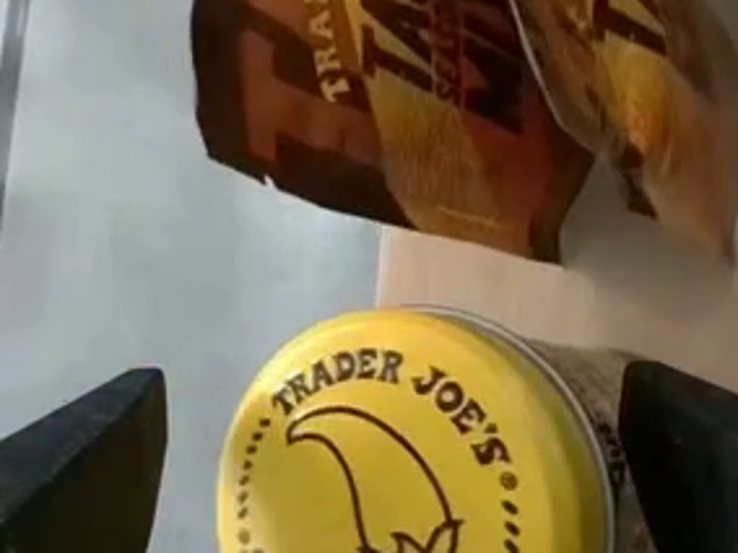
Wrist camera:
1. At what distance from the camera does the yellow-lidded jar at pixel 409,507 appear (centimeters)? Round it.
9 centimeters
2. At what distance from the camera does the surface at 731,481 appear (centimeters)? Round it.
9 centimeters
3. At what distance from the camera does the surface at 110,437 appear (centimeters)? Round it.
8 centimeters
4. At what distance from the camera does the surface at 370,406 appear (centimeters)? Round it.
10 centimeters
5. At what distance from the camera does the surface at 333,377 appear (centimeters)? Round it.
10 centimeters
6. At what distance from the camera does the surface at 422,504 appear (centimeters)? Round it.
9 centimeters
